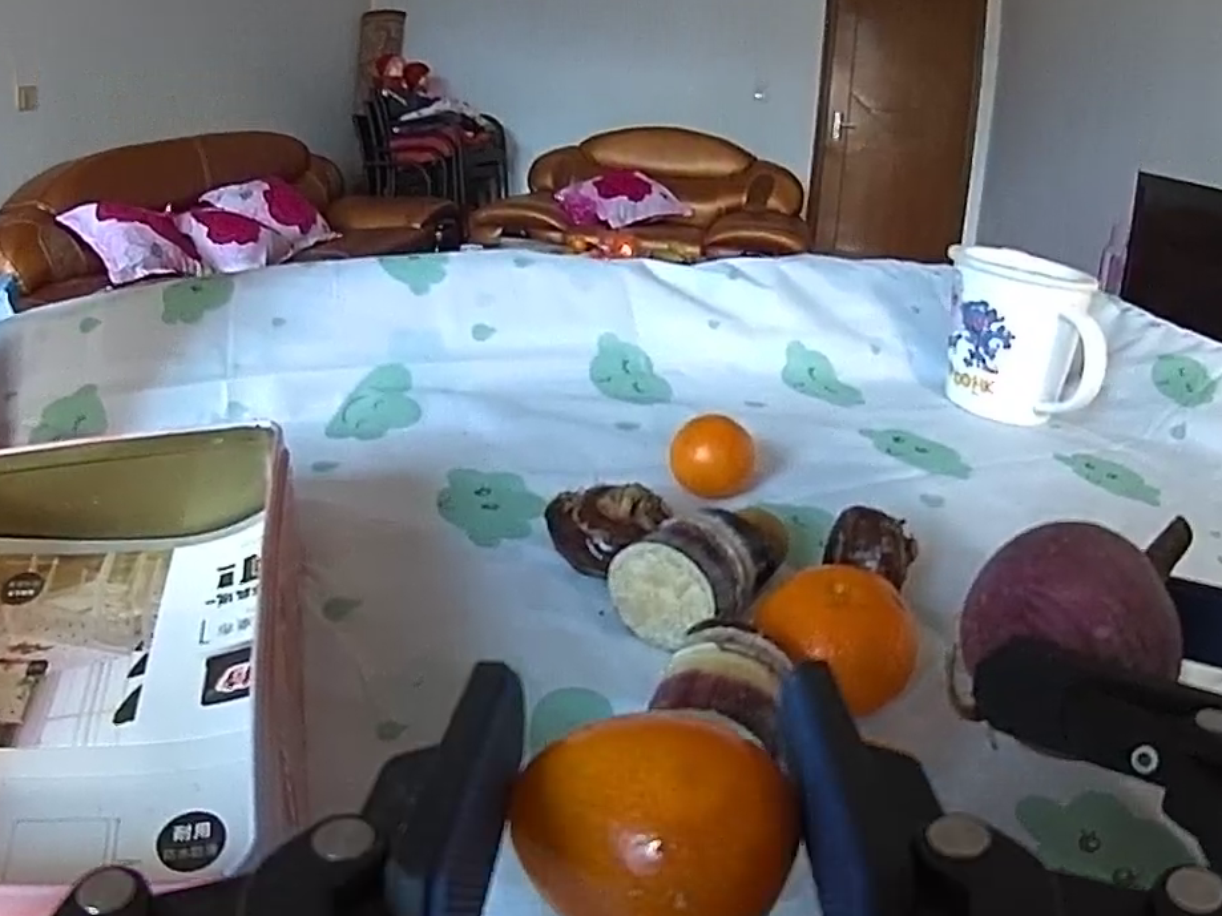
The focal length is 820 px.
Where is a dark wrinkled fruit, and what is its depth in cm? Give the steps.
Pixel: (870, 537)
Edge pixels: (831, 529), (916, 559)
Span in the image = sqrt((916 - 831)**2 + (559 - 529)**2) = 90 px
Actual span ~ 3.0 cm
Depth = focal length * actual span / span in the image = 820 * 3.0 / 90 = 27.3 cm
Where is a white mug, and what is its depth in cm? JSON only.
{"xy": [1024, 315], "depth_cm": 43.7}
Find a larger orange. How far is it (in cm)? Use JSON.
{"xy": [656, 832], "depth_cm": 9.1}
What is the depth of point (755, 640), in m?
0.200
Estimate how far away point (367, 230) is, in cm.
319.1
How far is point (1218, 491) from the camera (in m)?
0.388
